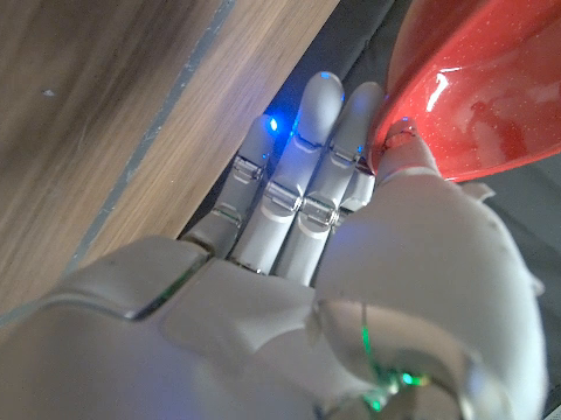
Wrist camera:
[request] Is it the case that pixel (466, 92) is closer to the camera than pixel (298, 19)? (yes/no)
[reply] Yes
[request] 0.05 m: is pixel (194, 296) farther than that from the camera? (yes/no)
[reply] Yes
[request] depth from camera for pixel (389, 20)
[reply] Approximately 0.440 m
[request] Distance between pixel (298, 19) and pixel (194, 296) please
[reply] Approximately 0.405 m
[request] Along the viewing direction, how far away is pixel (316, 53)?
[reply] Approximately 0.470 m
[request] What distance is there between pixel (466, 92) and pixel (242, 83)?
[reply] Approximately 0.280 m
